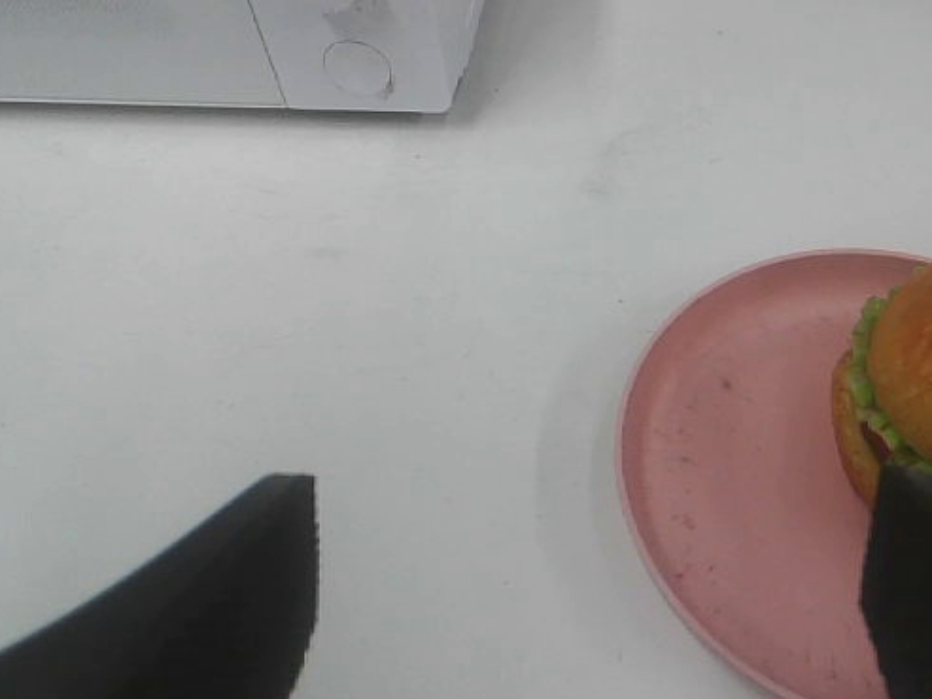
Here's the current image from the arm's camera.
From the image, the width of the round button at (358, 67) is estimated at 35 mm.
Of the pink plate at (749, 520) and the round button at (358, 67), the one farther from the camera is the round button.
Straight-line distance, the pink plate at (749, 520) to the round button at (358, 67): 309 mm.
